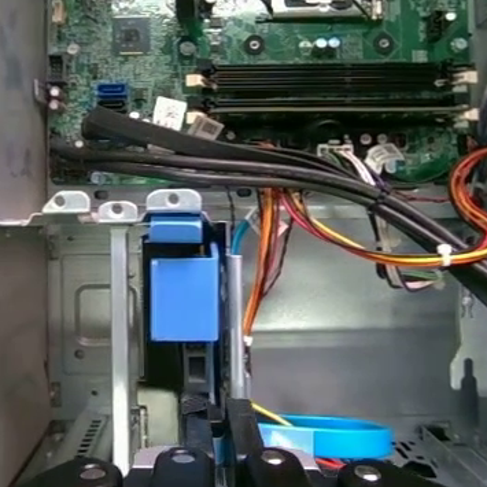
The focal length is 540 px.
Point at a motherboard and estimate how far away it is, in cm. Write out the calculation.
Position in the image: (240, 7)
Edges: (50, 27), (468, 27)
Size in pixels = 468 - 50 = 418 px
Physical size ≈ 24.3 cm
Distance = focal length · physical size / size in pixels = 540 · 24.3 / 418 = 31.4 cm
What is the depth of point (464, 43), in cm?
30.9
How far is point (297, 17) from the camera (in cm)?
31.0
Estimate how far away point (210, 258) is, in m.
0.171
